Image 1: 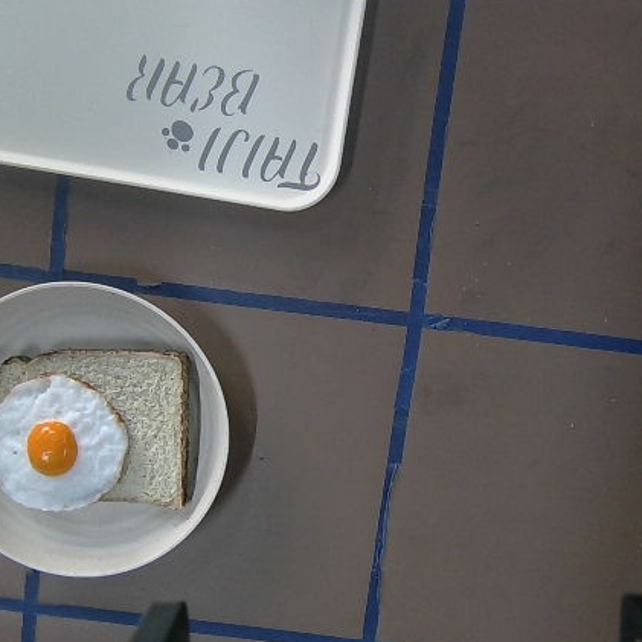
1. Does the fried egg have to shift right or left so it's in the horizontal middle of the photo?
right
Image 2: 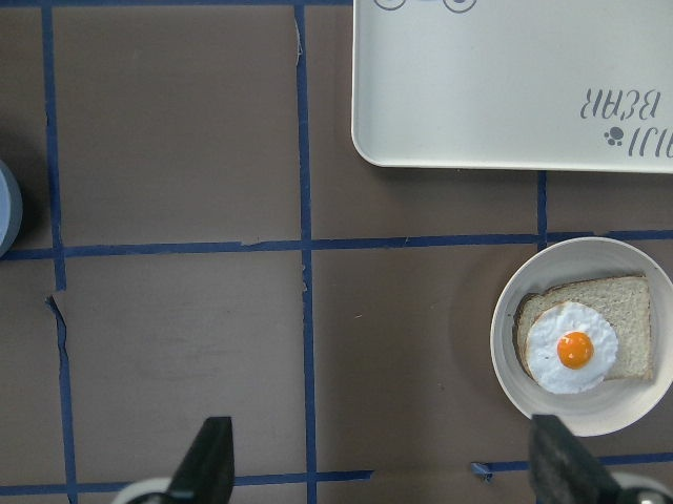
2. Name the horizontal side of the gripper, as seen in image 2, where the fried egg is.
right
